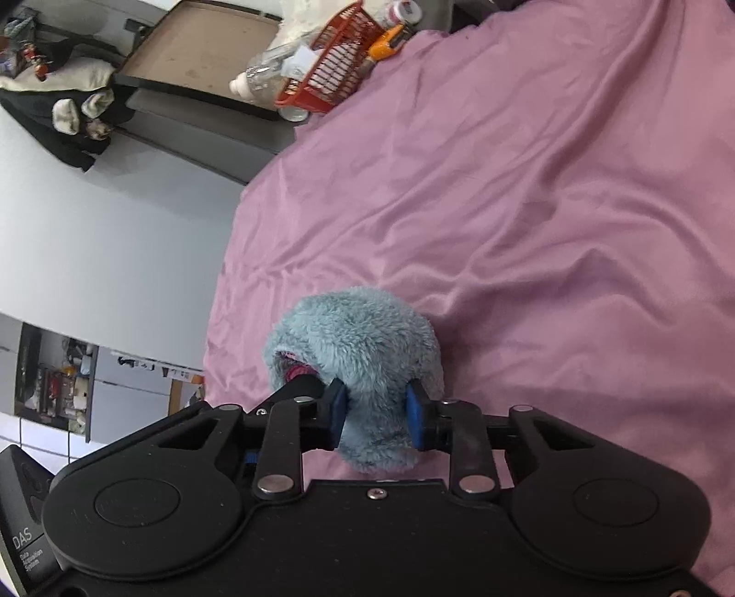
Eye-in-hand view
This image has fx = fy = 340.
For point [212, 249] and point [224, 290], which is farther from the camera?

Point [212, 249].

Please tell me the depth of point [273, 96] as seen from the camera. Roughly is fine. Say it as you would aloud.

Five hundred seventy-nine millimetres.

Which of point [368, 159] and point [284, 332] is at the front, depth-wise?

Point [284, 332].

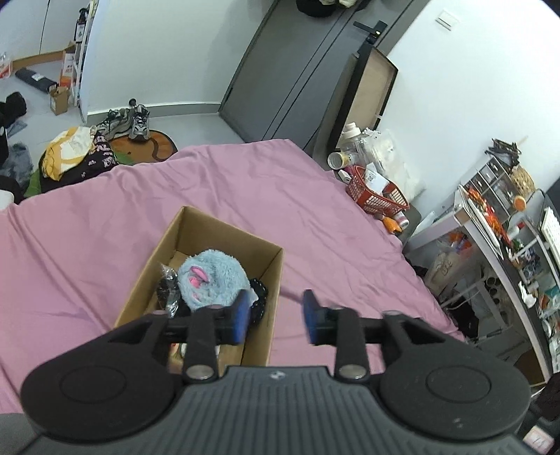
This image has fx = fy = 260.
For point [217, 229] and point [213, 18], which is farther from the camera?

Point [213, 18].

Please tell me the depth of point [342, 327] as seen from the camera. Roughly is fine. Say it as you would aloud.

Eighty-four millimetres.

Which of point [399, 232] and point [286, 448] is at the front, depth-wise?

Point [286, 448].

